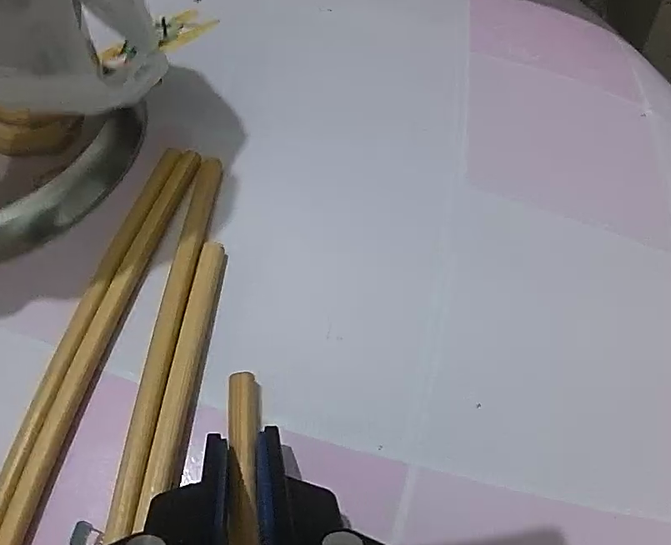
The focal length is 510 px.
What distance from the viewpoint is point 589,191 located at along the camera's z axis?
0.191 metres

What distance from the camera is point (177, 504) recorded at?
87mm

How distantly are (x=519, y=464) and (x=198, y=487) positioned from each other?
89 mm

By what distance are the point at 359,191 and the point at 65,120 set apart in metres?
0.105

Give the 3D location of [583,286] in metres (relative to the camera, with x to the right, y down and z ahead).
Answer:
(0.088, 0.003, 0.166)

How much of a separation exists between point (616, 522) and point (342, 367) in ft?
0.321

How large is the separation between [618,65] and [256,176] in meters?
0.232

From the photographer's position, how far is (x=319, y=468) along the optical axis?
0.127 m

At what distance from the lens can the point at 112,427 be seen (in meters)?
0.127

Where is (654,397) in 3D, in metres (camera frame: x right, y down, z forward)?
(0.110, 0.037, 0.145)

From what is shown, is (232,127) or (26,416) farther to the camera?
(232,127)

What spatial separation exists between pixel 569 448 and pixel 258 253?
0.114 metres

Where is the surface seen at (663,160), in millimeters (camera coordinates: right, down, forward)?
(164, -58, 211)

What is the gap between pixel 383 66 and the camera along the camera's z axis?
221mm

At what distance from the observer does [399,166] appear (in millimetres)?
187

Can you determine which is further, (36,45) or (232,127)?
(232,127)

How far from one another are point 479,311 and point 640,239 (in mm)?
87

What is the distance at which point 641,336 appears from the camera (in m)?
0.157

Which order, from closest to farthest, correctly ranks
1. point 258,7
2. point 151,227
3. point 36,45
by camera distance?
point 36,45
point 151,227
point 258,7

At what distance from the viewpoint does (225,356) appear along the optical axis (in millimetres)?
142

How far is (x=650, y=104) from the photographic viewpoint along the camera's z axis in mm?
236

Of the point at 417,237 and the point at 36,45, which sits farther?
the point at 417,237

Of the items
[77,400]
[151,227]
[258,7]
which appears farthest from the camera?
[258,7]
